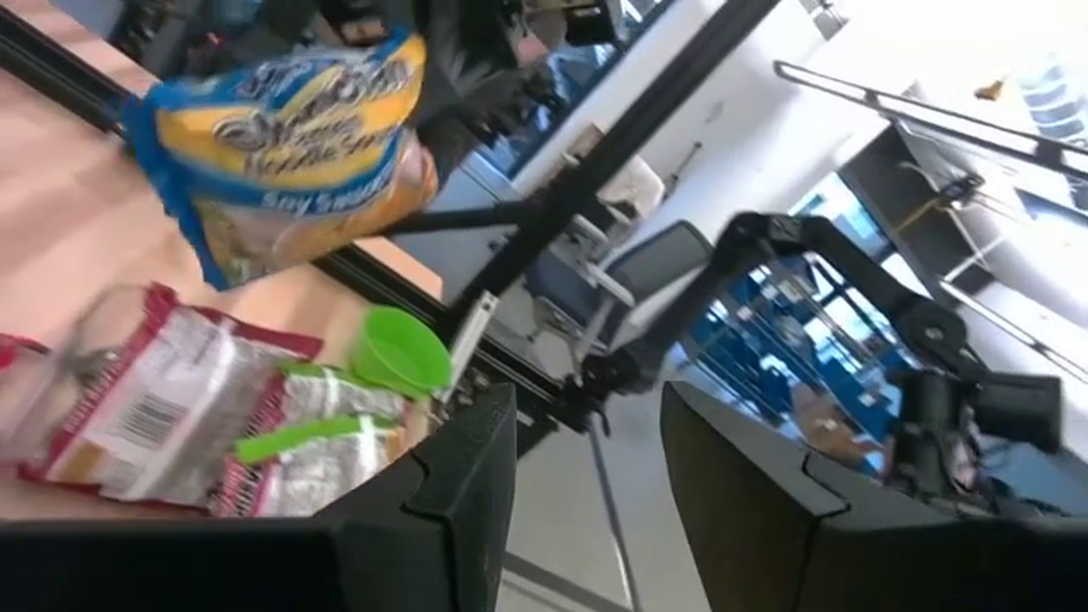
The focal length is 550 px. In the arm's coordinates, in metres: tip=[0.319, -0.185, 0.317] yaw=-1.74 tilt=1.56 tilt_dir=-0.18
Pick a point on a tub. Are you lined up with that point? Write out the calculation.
Tub: at (113, 327)
Where the gripper would land if it went straight down: below the picture
Error right in the picture: about -0.178 m
Error up in the picture: about 0.278 m
Picture right, in the arm's axes = (cos(yaw), sin(yaw)) = (cos(-1.74), sin(-1.74)) = (-0.168, -0.986)
Picture up, in the arm's axes = (-sin(yaw), cos(yaw)) = (0.986, -0.168)
Move = error right * picture right + error up * picture up = -0.178 * (-0.168, -0.986) + 0.278 * (0.986, -0.168) = (0.304, 0.129) m
Target = tip + move = (0.319, -0.185) + (0.304, 0.129) = (0.623, -0.056) m
Length of the move = sqrt(0.304^2 + 0.129^2) = 0.330 m
Lined up (within 0.02 m)? 0.330 >= 0.02, so no
